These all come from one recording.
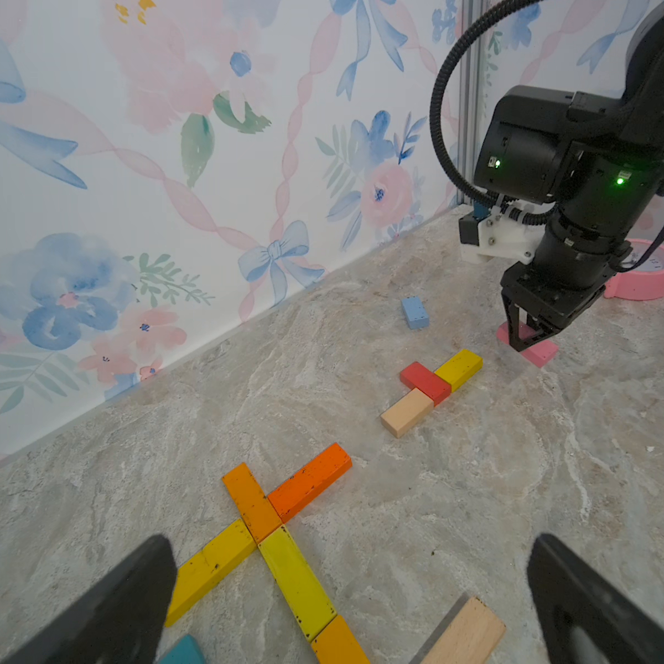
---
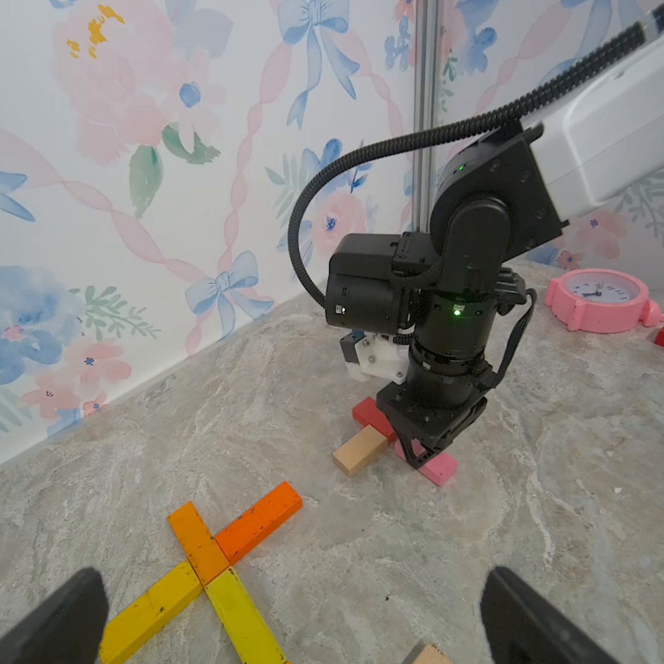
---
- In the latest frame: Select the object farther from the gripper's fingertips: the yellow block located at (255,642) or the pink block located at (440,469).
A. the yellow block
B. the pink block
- B
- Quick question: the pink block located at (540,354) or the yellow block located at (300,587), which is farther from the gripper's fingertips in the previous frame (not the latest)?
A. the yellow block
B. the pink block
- B
